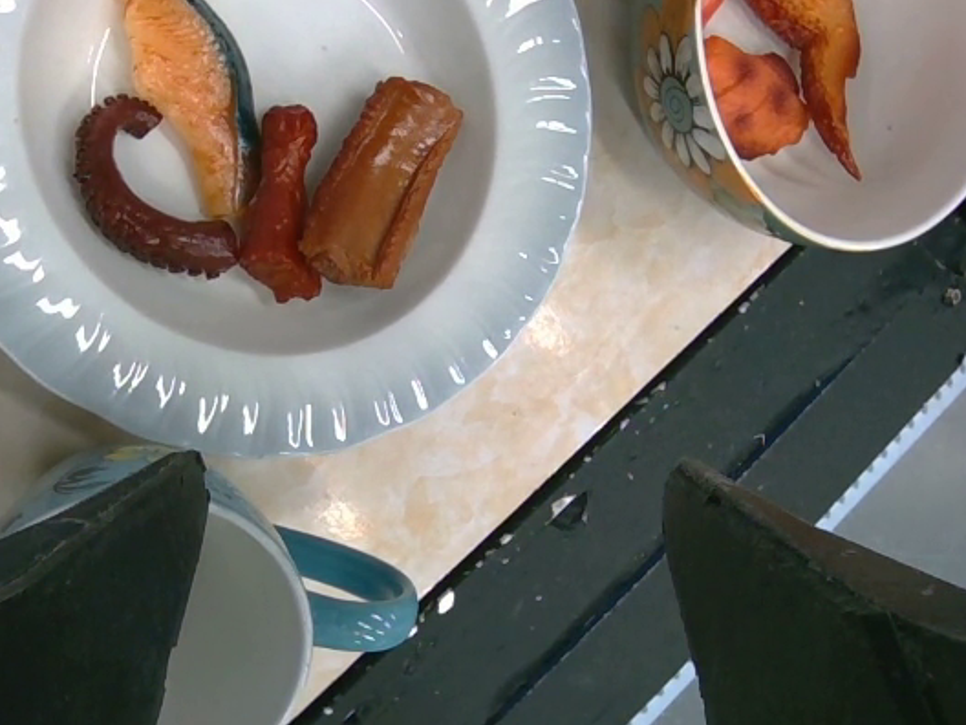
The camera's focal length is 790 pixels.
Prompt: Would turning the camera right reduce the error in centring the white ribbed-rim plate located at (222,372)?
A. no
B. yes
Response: A

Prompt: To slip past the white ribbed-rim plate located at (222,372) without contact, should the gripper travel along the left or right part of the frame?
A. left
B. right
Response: B

